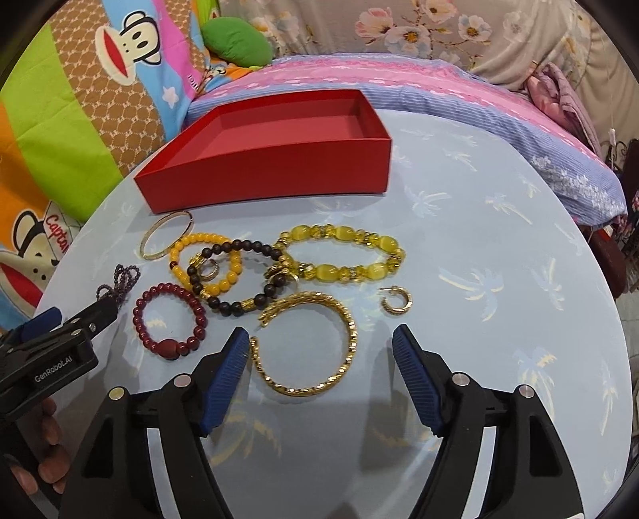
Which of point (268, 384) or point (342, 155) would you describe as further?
point (342, 155)

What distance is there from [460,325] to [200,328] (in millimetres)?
155

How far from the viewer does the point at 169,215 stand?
0.706ft

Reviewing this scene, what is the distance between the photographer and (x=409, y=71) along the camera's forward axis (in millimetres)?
596

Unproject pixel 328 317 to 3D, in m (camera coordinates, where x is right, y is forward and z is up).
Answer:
(0.005, 0.139, -0.028)

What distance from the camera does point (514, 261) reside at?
0.490ft

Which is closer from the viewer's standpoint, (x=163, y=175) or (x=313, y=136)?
(x=163, y=175)

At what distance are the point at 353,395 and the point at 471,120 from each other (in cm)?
52.2

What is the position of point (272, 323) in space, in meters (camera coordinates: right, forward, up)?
(-0.028, 0.139, -0.032)

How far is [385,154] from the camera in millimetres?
170

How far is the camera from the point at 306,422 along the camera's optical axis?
0.340ft

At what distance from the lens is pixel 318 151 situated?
0.17 m

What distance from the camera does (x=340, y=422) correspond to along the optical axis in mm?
103

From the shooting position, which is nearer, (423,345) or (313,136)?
(423,345)

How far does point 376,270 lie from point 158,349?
146 mm

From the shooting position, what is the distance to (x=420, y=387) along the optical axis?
78 millimetres

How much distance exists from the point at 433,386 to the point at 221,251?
0.15 metres

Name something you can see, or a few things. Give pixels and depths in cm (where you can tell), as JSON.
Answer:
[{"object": "thin gold bangle", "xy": [165, 236]}, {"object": "orange bead bracelet", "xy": [235, 267]}, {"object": "empty red box", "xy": [271, 167], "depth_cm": 18.3}, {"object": "dark red bead bracelet", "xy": [170, 322]}, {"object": "yellow bead bracelet", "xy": [344, 256]}, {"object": "gold open cuff", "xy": [312, 347], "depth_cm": 12.9}]
